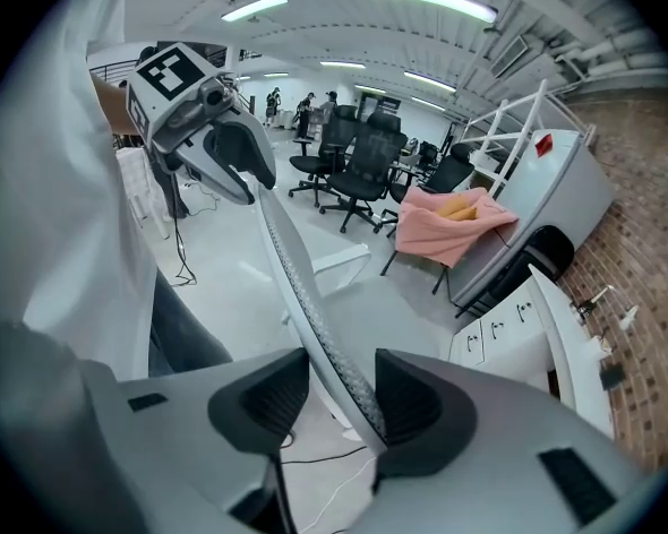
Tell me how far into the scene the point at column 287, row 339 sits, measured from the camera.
90.9 centimetres
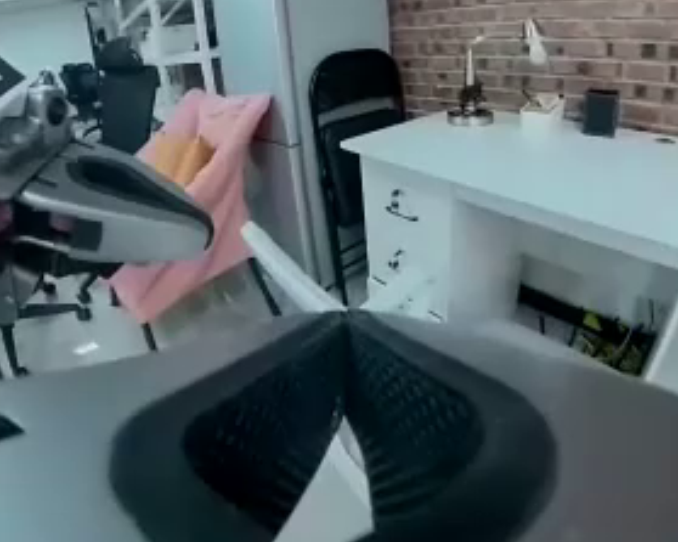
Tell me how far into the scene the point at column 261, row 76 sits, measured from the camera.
114.4 centimetres
